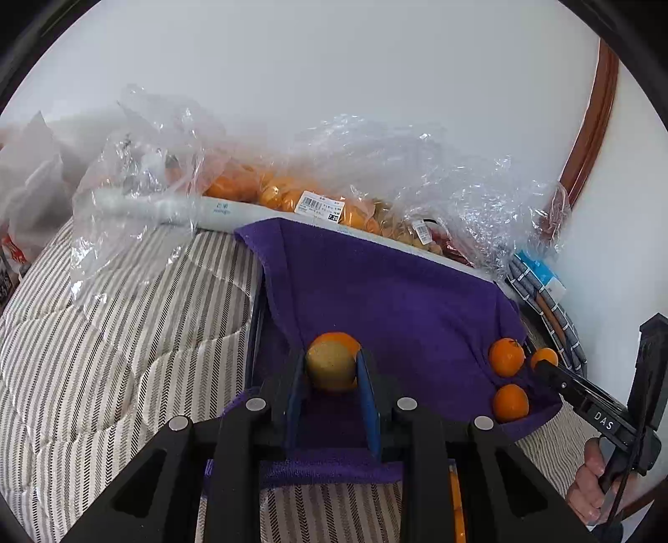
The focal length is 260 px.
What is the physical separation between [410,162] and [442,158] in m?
0.064

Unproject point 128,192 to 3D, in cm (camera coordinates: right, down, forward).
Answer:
(-17.8, -8.6, 16.3)

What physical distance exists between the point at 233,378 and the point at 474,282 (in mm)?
312

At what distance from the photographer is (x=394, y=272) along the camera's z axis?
0.914ft

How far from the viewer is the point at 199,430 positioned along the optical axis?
2.64 inches

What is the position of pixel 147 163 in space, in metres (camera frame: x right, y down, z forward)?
(-0.166, -0.116, 0.169)

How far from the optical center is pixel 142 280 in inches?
6.83

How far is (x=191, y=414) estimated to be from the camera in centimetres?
12.3

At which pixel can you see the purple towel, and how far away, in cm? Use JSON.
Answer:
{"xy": [397, 292], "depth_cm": 27.0}

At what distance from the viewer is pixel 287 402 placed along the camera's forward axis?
80 mm

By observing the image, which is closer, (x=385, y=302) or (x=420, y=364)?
(x=420, y=364)

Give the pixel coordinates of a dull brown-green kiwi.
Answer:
(329, 364)

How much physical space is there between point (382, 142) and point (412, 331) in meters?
0.282

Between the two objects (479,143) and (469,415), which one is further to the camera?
(479,143)

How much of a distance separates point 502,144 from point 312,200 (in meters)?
0.408

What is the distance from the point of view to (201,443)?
62 millimetres

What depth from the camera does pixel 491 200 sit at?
333mm

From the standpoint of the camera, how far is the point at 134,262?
0.598ft

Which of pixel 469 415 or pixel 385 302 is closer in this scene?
pixel 469 415
